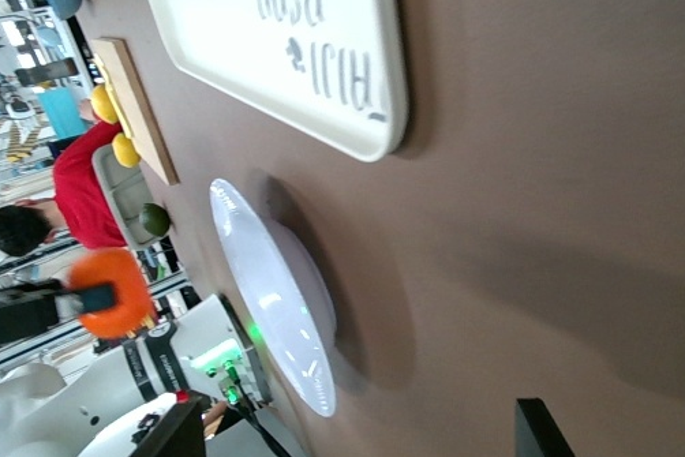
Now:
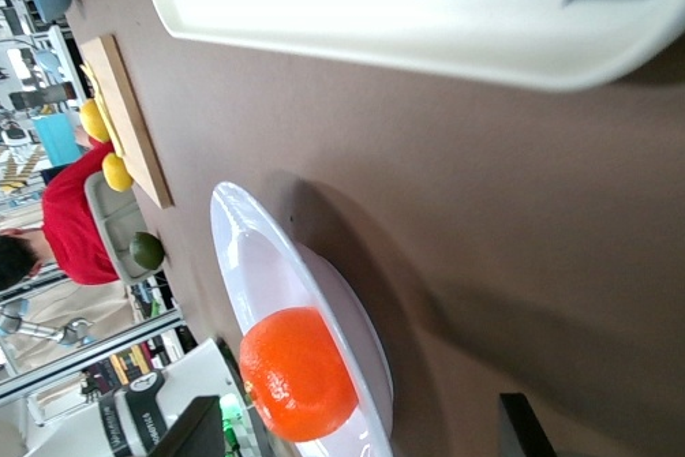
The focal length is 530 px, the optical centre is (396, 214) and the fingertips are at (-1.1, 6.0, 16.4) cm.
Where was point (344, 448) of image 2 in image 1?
[303, 355]
